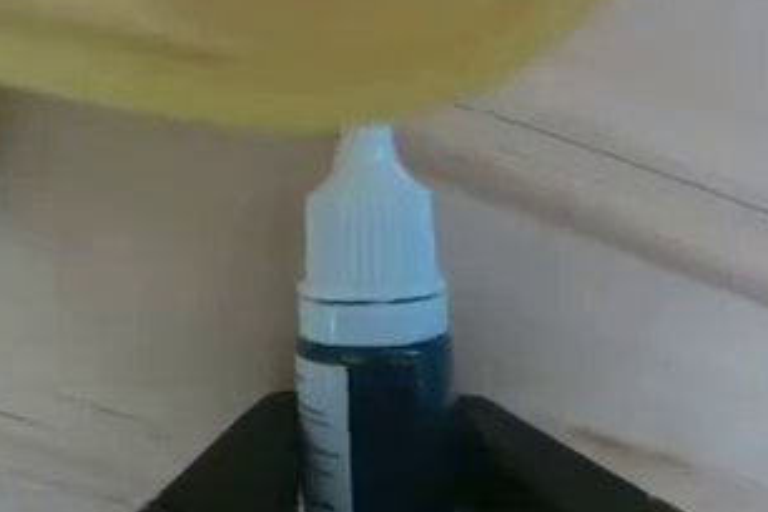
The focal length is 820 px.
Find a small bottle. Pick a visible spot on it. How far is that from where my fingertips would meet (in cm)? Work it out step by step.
Where the fingertips would meet: pixel (375, 426), depth ≈ 10.9 cm
Small bottle: pixel (375, 307), depth ≈ 8.7 cm
Forward = object depth - fingertip depth = 8.7 - 10.9 = -2.2 cm
Right of the fingertips ≈ -0.2 cm
Down from the fingertips ≈ -1.6 cm
Total distance = √(forward² + right² + down²) = √((-2.2)² + (-0.2)² + (-1.6)²) = 2.7 cm
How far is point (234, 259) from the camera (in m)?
0.096
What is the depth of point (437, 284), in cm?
8.9
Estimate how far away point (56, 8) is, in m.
0.085
